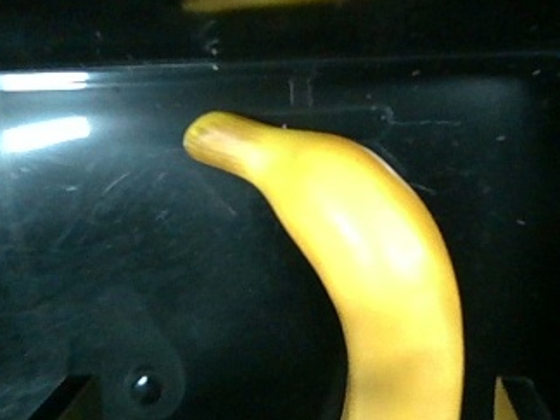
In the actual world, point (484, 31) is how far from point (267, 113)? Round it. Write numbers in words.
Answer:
Three inches
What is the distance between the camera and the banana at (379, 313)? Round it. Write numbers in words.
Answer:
Seven inches
